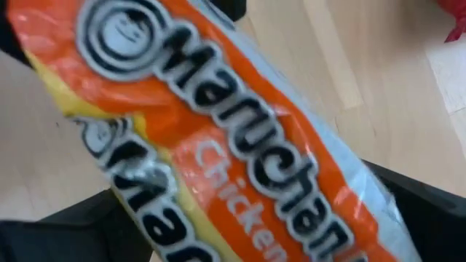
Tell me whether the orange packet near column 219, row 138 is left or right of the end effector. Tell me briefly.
Left, I think.
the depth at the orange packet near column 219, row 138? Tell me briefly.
Around 5.4 cm.
